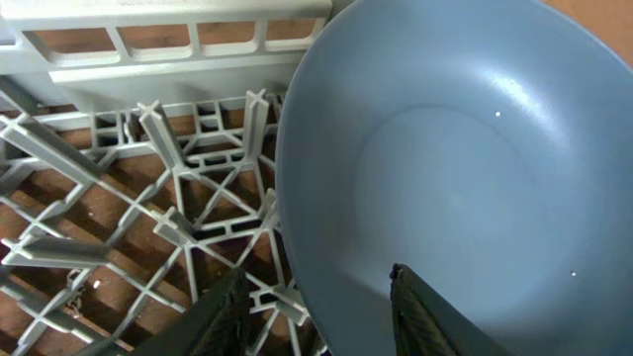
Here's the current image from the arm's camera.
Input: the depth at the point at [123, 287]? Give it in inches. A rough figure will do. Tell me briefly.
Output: The z-distance from the camera to the point at [123, 287] is 8 inches.
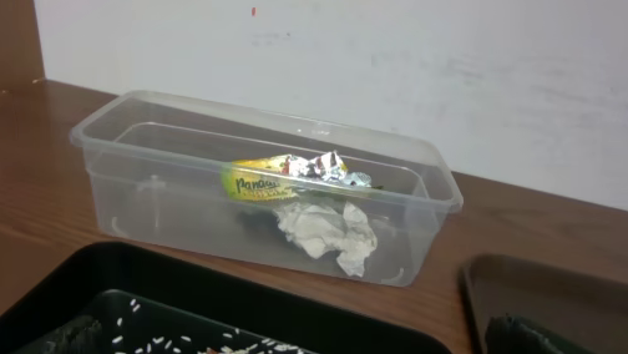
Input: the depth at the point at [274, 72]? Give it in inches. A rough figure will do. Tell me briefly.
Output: The z-distance from the camera to the point at [274, 72] is 24 inches.
